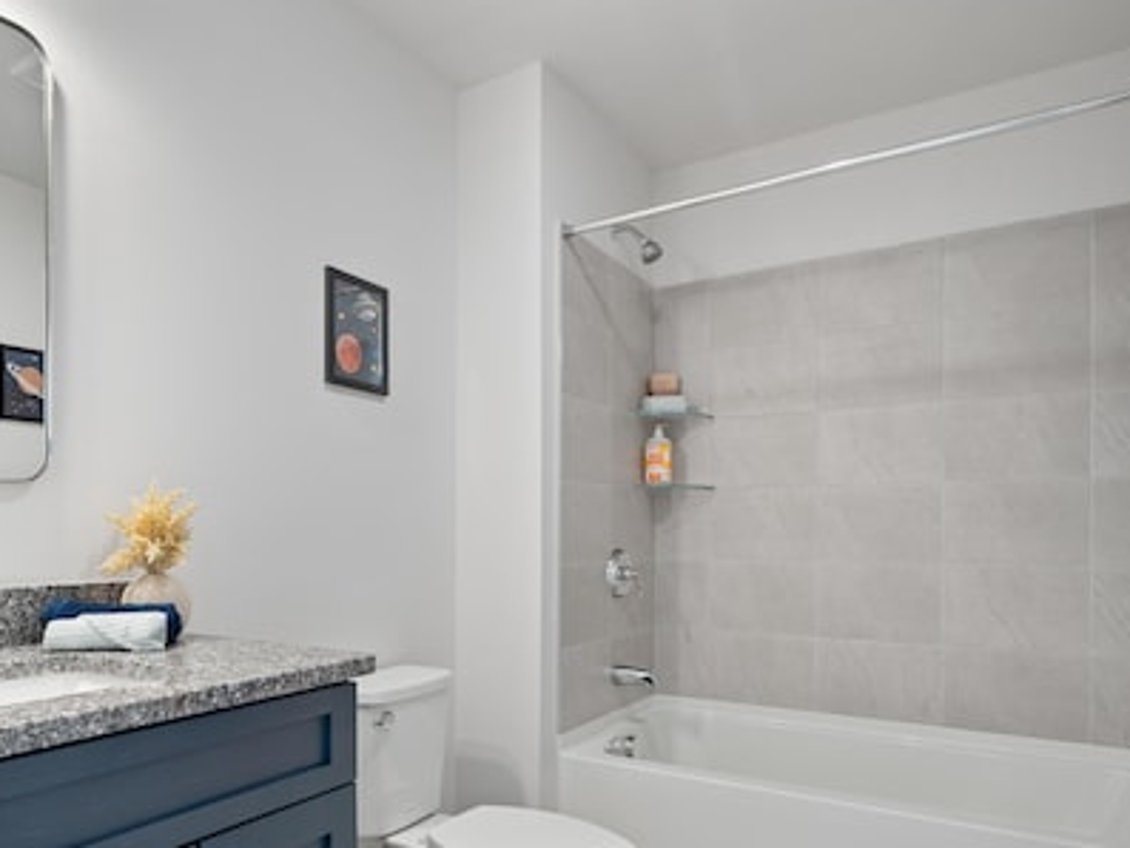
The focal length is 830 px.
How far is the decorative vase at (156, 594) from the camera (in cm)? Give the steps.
Opposite edges: (124, 586), (191, 614)
Real size: about 13.5 cm
Size in the image = sqrt((191 - 124)^2 + (614 - 586)^2) = 73 px
Distance from the camera = focal length * real size / size in the image = 830 * 13.5 / 73 = 153.5 cm
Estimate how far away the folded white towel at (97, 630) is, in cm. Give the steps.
Opposite edges: (42, 631), (169, 630)
Real size: about 21.0 cm
Size in the image = sqrt((169 - 42)^2 + (631 - 630)^2) = 127 px
Distance from the camera = focal length * real size / size in the image = 830 * 21.0 / 127 = 137.2 cm
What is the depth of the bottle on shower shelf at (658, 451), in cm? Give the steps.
Opposite edges: (658, 424), (658, 486)
Real size: about 22.5 cm
Size in the image = 486 - 424 = 62 px
Distance from the camera = focal length * real size / size in the image = 830 * 22.5 / 62 = 301.2 cm
